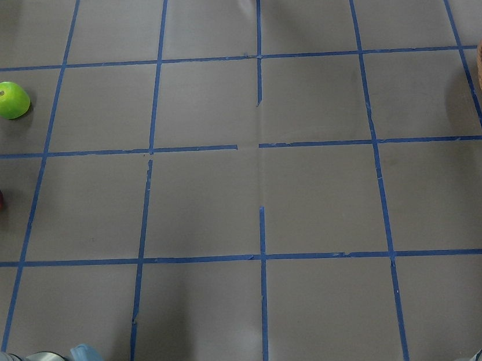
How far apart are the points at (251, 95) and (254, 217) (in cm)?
28.8
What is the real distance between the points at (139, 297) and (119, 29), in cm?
66.7
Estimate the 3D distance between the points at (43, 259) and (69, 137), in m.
0.272
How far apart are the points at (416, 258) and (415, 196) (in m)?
0.124
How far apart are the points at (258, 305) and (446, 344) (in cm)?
33.5
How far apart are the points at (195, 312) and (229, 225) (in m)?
0.173
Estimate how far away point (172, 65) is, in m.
0.989
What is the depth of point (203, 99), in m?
0.943
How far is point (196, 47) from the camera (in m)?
1.004
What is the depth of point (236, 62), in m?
0.983
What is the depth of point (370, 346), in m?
0.709
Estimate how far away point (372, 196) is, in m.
0.825
